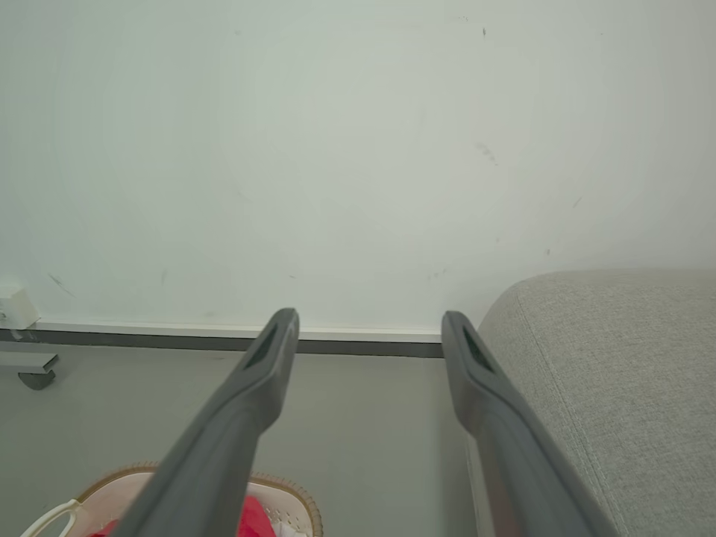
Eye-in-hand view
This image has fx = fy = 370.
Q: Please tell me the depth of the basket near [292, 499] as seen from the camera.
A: Around 39.5 centimeters
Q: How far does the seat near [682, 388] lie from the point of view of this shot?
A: Around 23.4 centimeters
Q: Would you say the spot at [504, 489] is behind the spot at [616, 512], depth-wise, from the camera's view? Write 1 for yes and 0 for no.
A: 0
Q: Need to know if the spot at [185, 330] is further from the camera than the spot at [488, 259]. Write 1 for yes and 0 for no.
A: 1
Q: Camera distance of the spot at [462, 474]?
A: Around 54.1 centimeters
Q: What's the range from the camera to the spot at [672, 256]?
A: Around 61.8 centimeters
